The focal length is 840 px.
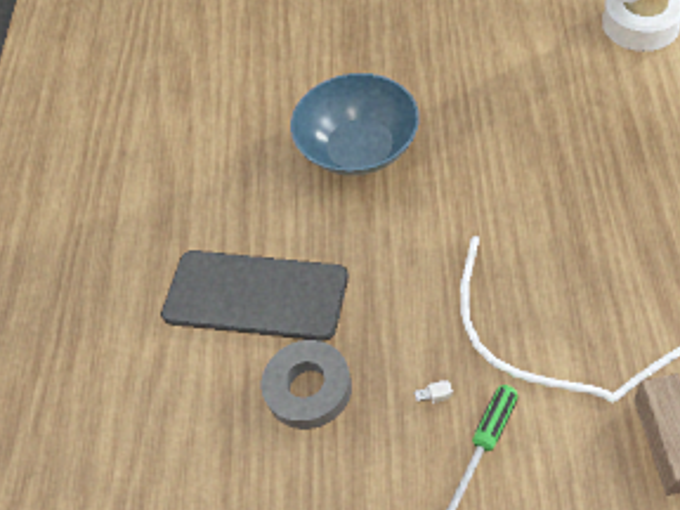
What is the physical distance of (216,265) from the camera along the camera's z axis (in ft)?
2.56

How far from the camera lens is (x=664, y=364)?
0.66 metres

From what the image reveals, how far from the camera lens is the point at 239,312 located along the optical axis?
74.9 cm

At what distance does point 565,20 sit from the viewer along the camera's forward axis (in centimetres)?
90.1

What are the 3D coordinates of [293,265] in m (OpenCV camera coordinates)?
(-0.040, 0.010, 0.768)

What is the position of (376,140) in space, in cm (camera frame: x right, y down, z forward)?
(3.7, -11.4, 83.9)

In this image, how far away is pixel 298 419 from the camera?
675 millimetres

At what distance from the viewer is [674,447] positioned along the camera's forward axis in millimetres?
591

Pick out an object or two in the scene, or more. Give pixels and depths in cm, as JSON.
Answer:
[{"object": "bowl", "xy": [355, 123], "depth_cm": 85.5}, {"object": "screwdriver", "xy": [482, 442], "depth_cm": 64.1}]

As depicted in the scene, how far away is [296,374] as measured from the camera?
71.3 cm

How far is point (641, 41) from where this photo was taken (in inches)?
33.28
